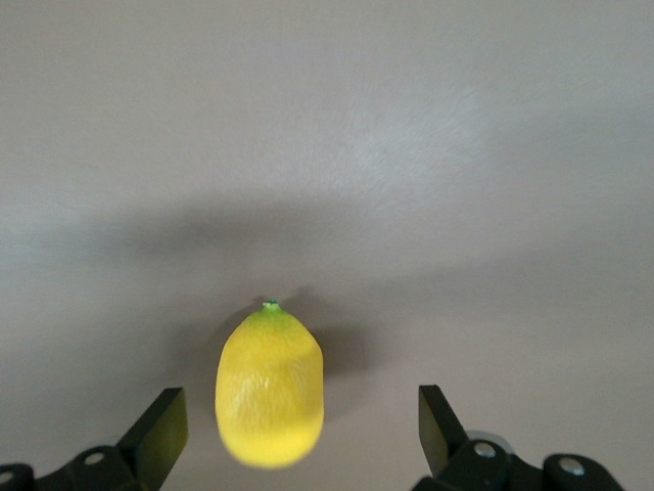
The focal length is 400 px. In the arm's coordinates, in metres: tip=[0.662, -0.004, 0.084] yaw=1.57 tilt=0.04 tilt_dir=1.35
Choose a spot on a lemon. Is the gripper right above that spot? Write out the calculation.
Lemon: at (269, 381)
Going straight down, the gripper lands at: (305, 348)
Gap right in the picture ≈ -0.018 m
Gap up in the picture ≈ -0.011 m
Picture right, in the arm's axes = (cos(yaw), sin(yaw)) = (cos(1.57), sin(1.57)) = (0.001, 1.000)
Picture up, in the arm's axes = (-sin(yaw), cos(yaw)) = (-1.000, 0.001)
Move = gap right × picture right + gap up × picture up = -0.018 × (0.001, 1.000) + (-0.011) × (-1.000, 0.001) = (0.011, -0.018) m
Target = tip + move = (0.662, -0.004) + (0.011, -0.018) = (0.673, -0.022) m
Length of the move = √(0.011² + (-0.018)²) = 0.021 m
Lined up (within 0.02 m)? 0.021 ≥ 0.02, so no
